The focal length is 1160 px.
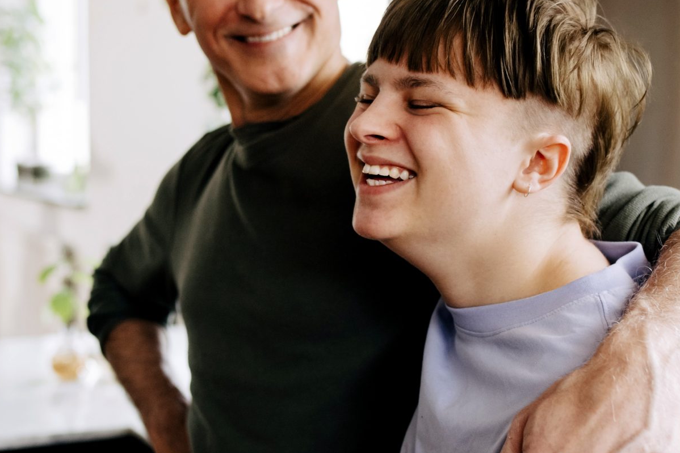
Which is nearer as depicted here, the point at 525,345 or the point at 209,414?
the point at 525,345

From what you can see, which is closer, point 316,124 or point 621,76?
point 621,76

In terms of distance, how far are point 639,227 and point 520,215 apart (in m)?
0.20

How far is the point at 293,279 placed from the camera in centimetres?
118

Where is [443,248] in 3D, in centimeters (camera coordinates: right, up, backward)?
(8, -2, -86)

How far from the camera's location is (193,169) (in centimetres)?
146

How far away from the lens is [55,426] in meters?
2.35

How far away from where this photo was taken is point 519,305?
0.85 m

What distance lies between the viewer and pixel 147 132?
3.99m

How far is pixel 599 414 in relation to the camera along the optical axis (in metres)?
0.75

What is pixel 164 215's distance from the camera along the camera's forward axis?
1.49 m

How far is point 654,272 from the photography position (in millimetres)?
890

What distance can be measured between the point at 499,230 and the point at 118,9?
3.56 meters

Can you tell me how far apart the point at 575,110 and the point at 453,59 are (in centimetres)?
9

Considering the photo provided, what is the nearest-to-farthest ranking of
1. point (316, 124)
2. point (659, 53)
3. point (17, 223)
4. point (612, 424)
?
point (612, 424), point (316, 124), point (659, 53), point (17, 223)

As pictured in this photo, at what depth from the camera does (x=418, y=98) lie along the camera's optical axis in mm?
852

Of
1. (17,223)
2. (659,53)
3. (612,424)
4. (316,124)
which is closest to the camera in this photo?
(612,424)

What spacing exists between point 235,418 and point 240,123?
0.34m

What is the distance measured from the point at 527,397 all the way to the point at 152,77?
324 centimetres

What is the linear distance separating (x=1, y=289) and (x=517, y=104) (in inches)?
229

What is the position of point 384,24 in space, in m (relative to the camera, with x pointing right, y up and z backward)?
(0.03, 0.16, -0.91)

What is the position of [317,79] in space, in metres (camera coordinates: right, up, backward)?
(-0.03, 0.16, -1.26)
